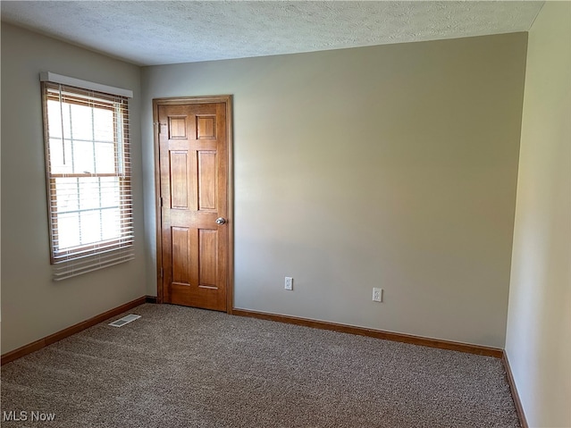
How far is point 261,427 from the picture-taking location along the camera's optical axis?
2.26m

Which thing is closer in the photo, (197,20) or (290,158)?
(197,20)

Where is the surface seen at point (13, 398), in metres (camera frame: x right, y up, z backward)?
(-1.66, -1.13, -2.50)

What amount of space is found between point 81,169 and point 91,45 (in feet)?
3.31

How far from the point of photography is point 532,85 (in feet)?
8.68

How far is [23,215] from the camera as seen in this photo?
2981 millimetres

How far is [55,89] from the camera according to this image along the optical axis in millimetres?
3150

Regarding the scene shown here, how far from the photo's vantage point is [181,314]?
12.9 ft

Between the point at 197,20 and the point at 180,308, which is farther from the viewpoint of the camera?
the point at 180,308

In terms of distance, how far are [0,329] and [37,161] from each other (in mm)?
1225

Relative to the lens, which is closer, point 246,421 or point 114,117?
point 246,421

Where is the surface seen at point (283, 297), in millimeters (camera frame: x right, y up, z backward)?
(-17, -766, -3762)

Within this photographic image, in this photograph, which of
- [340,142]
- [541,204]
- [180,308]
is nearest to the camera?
[541,204]

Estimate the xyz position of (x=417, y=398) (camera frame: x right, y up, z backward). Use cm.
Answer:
(83, -116, -257)

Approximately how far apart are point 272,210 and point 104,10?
197 centimetres

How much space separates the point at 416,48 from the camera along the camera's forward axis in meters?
3.11

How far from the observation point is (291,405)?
8.12 feet

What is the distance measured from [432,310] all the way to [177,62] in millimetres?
3167

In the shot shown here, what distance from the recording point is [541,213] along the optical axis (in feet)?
7.27

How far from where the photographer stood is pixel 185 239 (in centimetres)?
408

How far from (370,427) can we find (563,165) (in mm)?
1674

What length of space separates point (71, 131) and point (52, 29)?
77cm

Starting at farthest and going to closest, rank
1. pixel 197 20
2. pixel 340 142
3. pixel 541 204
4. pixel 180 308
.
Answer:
pixel 180 308 → pixel 340 142 → pixel 197 20 → pixel 541 204
